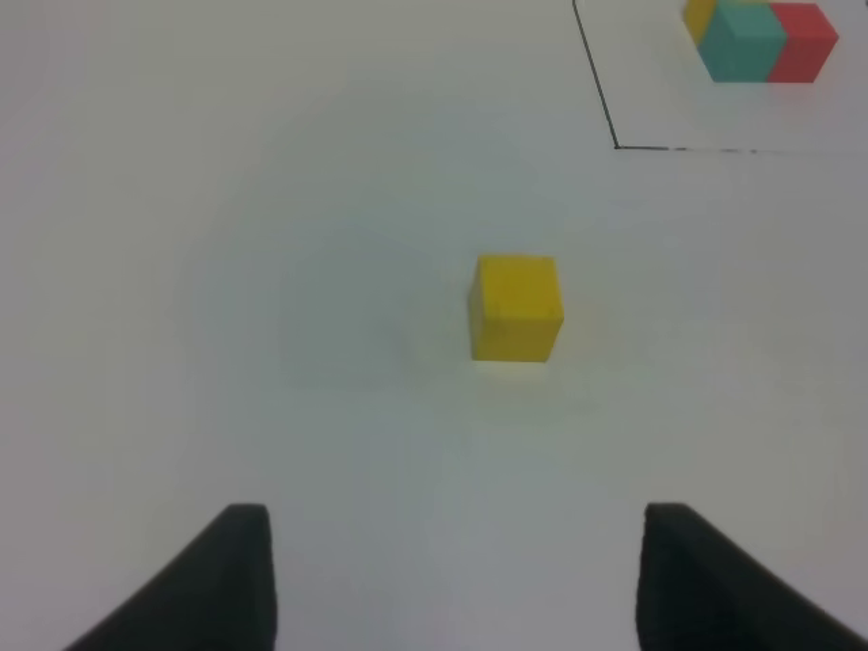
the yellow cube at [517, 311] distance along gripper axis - 10 inches.
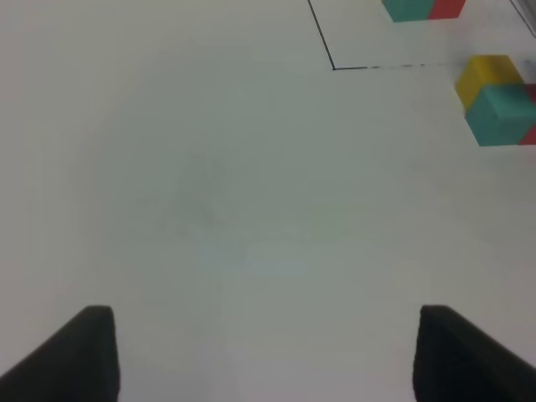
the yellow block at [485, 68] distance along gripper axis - 15 inches.
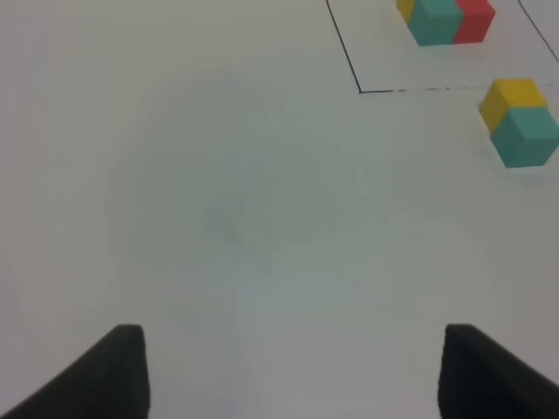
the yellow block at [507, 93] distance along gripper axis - 15 inches.
